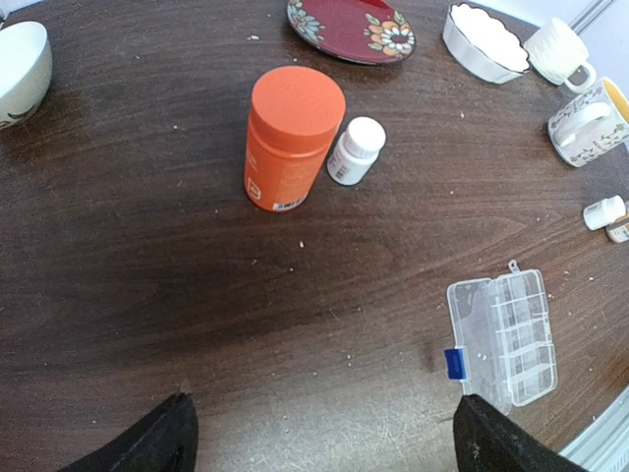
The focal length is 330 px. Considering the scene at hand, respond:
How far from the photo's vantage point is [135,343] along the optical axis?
0.206 meters

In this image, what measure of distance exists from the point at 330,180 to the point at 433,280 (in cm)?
12.5

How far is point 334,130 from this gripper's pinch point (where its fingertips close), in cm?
14.0

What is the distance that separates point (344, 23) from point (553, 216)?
34.8 centimetres

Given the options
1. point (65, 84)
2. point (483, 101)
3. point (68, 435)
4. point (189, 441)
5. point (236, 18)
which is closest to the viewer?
point (189, 441)

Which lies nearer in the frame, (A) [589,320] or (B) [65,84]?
(B) [65,84]

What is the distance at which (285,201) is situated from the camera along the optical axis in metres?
0.238

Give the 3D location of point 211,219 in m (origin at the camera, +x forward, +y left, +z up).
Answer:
(0.245, 0.086, 0.020)

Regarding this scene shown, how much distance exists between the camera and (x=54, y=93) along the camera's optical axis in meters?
0.237

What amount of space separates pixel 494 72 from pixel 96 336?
0.512m

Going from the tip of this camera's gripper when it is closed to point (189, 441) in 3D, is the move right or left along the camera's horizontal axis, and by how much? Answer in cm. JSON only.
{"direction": "left", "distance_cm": 4.4}

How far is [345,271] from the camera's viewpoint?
260 mm

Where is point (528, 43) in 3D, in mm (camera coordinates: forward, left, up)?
(432, -361, 356)

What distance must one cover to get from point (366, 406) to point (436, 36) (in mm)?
463

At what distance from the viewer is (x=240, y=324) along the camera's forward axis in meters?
0.230

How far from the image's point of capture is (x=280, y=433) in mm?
214

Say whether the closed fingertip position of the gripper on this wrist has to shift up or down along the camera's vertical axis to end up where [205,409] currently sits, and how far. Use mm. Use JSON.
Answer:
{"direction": "down", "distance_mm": 63}

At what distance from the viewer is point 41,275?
198 millimetres

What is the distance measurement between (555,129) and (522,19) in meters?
0.406

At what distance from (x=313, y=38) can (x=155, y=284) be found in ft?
0.948

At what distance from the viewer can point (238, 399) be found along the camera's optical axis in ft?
0.704

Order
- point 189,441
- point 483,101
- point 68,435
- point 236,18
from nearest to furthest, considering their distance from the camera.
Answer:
point 189,441, point 68,435, point 236,18, point 483,101

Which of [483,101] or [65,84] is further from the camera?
[483,101]

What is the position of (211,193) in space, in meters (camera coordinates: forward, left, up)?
(0.251, 0.089, 0.042)

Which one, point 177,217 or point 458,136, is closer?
point 177,217

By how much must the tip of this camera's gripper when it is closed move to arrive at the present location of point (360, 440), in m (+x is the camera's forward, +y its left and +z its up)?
(0.132, -0.027, -0.097)

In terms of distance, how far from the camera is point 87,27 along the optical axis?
26.6 cm
